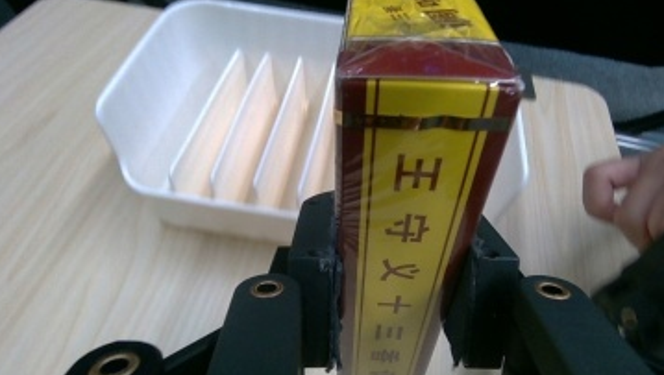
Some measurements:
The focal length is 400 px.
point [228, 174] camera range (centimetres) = 25.6
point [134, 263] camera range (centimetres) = 26.8
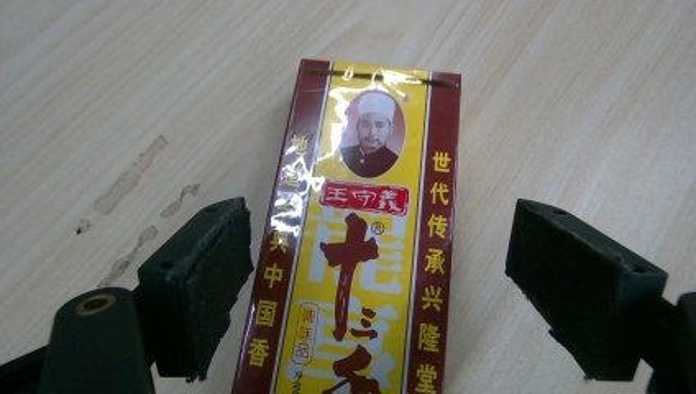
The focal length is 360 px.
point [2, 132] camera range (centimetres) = 15.6
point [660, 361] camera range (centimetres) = 6.0
